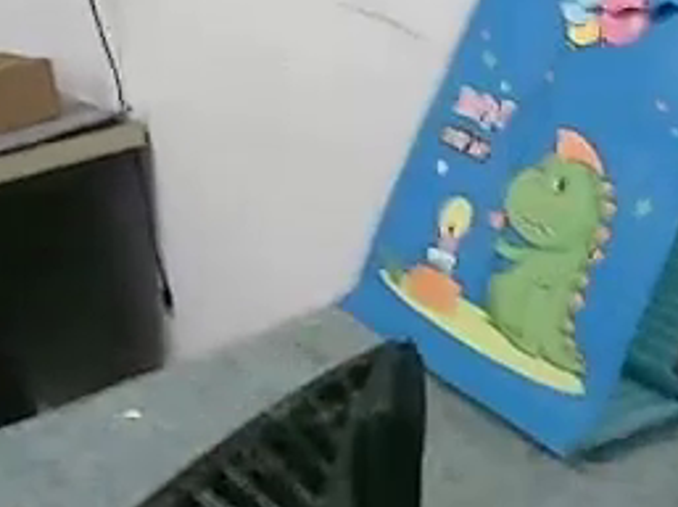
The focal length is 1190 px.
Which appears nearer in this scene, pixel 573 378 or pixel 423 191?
pixel 573 378

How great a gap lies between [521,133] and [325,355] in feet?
0.542

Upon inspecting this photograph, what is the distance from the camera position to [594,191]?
0.515m

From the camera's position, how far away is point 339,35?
2.837 feet

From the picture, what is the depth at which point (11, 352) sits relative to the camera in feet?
4.526

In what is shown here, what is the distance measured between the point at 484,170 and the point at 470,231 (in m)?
0.031

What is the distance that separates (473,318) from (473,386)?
0.111 feet

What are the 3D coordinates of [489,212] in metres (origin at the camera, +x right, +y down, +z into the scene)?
(0.072, -0.019, 0.570)

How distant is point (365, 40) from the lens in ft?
2.743

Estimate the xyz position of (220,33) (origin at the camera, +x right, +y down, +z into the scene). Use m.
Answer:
(-0.102, -0.189, 1.037)

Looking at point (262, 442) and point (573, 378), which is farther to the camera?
point (573, 378)

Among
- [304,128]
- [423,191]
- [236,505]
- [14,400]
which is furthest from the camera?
[14,400]

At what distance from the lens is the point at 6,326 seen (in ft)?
4.477

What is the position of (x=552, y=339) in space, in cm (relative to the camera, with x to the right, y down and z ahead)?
(9.2, 3.8, 51.2)

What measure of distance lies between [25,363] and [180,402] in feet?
2.642

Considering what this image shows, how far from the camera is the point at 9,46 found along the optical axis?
162.2cm

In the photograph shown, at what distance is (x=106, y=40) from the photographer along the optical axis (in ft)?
4.204

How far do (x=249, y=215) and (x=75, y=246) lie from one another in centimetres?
36.2

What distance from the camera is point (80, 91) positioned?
4.681 ft

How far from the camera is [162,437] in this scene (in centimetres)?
59.5

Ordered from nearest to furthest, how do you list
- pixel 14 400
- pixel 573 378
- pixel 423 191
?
pixel 573 378 → pixel 423 191 → pixel 14 400

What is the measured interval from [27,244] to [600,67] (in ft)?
3.072

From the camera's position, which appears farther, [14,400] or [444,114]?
[14,400]
